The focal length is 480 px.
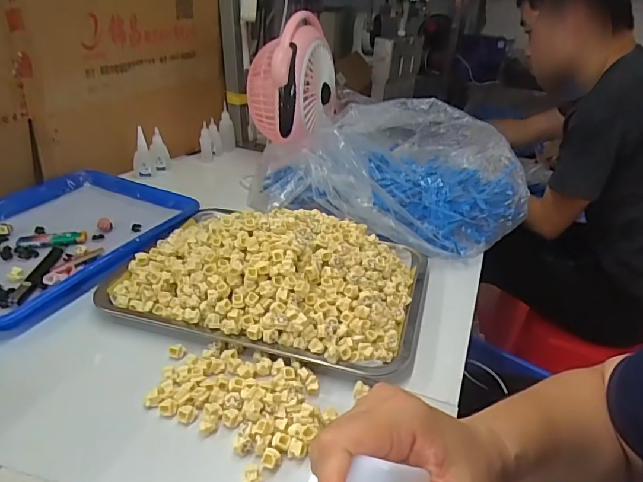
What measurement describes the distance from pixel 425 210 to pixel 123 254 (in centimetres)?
41.3

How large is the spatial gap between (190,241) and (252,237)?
0.264ft

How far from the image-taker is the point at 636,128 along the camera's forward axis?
80.7cm

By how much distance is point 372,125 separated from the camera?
846mm

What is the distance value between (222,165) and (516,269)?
24.87 inches

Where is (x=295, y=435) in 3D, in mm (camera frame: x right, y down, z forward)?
(-22, 160, 394)

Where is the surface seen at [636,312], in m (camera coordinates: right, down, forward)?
(0.594, 0.135, 0.890)

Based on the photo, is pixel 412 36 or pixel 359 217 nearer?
pixel 359 217

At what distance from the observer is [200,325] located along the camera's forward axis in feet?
1.623

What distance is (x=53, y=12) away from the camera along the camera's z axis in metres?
0.668

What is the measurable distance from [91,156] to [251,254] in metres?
0.437

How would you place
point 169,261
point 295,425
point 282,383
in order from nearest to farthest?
point 295,425 → point 282,383 → point 169,261

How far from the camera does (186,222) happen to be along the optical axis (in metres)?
0.703

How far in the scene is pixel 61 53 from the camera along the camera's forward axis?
2.312 feet

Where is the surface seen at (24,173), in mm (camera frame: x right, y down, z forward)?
(-453, -103, 734)

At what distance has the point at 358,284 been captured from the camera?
52.5 centimetres

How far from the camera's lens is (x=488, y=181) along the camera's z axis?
29.36 inches

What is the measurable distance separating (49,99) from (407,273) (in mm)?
589

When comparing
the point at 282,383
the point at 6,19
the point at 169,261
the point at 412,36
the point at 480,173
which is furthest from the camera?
the point at 412,36

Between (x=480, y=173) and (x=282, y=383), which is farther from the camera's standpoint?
(x=480, y=173)

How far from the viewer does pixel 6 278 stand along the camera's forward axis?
1.824 feet

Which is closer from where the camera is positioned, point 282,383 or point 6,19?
point 282,383

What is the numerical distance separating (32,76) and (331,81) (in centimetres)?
51.0
